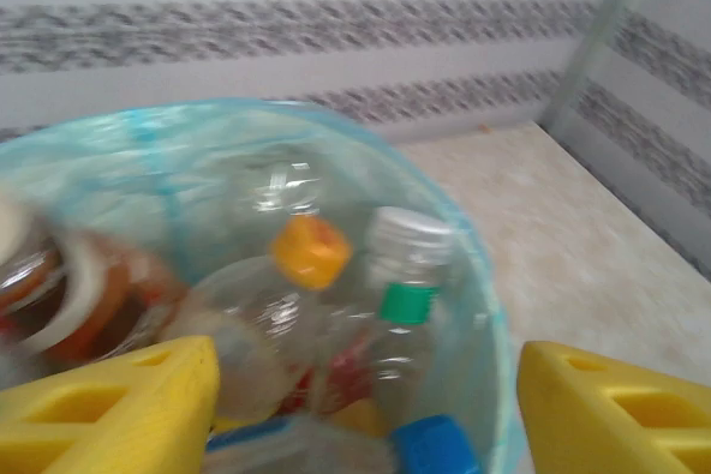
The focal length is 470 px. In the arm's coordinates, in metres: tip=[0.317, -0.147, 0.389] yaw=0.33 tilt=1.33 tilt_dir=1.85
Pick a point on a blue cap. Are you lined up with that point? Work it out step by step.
Blue cap: pixel (432, 444)
Going straight down, the gripper lands: below the picture
Offset right in the picture ≈ 0.036 m
Offset up in the picture ≈ 0.013 m
Picture right, in the arm's axes = (cos(yaw), sin(yaw)) = (cos(0.33), sin(0.33)) = (0.946, 0.324)
Picture up, in the arm's axes = (-sin(yaw), cos(yaw)) = (-0.324, 0.946)
Move = offset right × picture right + offset up × picture up = 0.036 × (0.946, 0.324) + 0.013 × (-0.324, 0.946) = (0.030, 0.024) m
Goal = tip + move = (0.317, -0.147) + (0.030, 0.024) = (0.347, -0.123) m
Distance to move = √(0.030² + 0.024²) = 0.038 m
Lined up (within 0.02 m)? 0.038 ≥ 0.02, so no
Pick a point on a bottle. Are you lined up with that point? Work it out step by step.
Bottle: pixel (85, 297)
Going straight down, the gripper lands: below the picture
Offset right in the picture ≈ -0.096 m
Offset up in the picture ≈ 0.063 m
Picture right, in the arm's axes = (cos(yaw), sin(yaw)) = (cos(0.33), sin(0.33)) = (0.946, 0.324)
Picture up, in the arm's axes = (-sin(yaw), cos(yaw)) = (-0.324, 0.946)
Move = offset right × picture right + offset up × picture up = -0.096 × (0.946, 0.324) + 0.063 × (-0.324, 0.946) = (-0.111, 0.028) m
Goal = tip + move = (0.317, -0.147) + (-0.111, 0.028) = (0.206, -0.119) m
Distance to move = √((-0.111)² + 0.028²) = 0.114 m
Lined up (within 0.02 m)? 0.114 ≥ 0.02, so no
